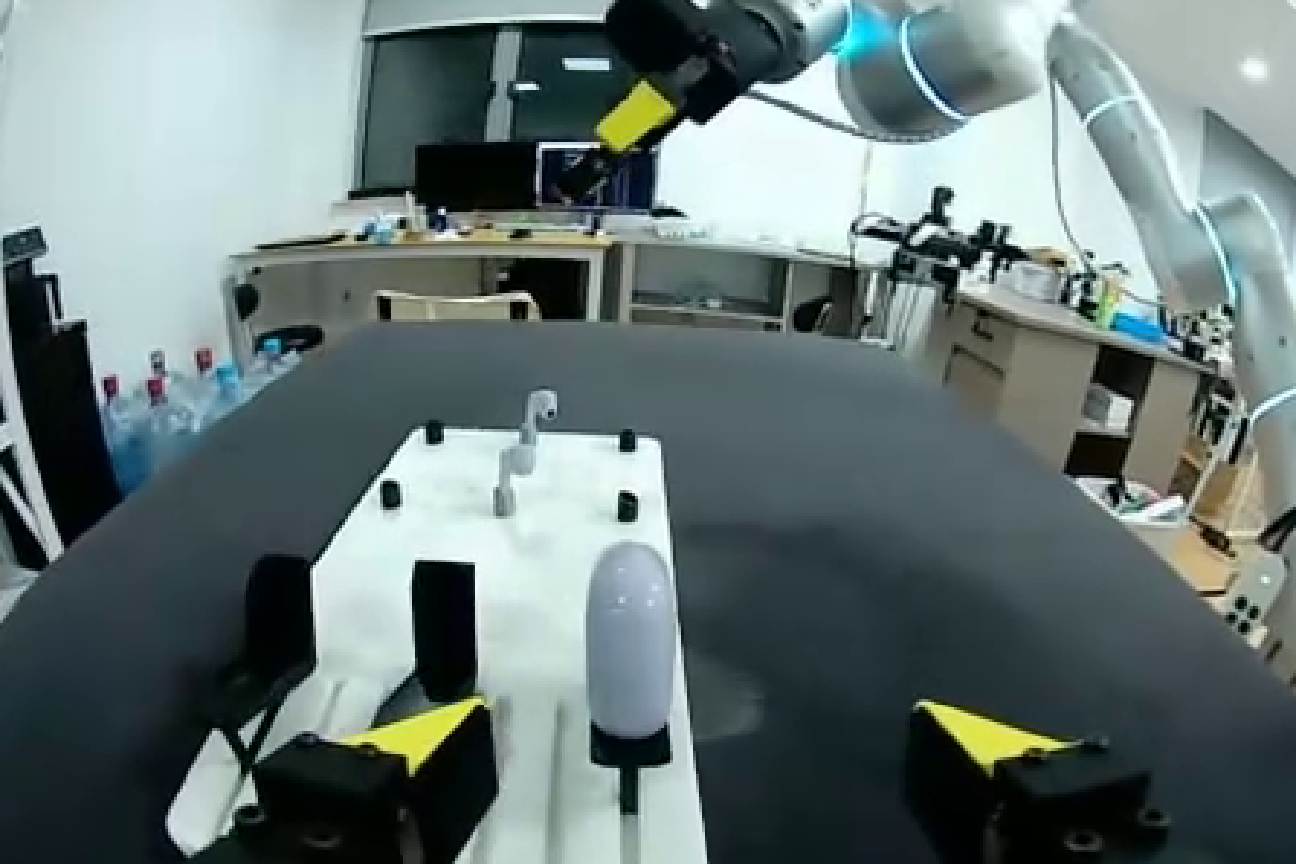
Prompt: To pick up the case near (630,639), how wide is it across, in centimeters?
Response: 2.2

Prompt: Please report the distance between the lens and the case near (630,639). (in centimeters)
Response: 14.5

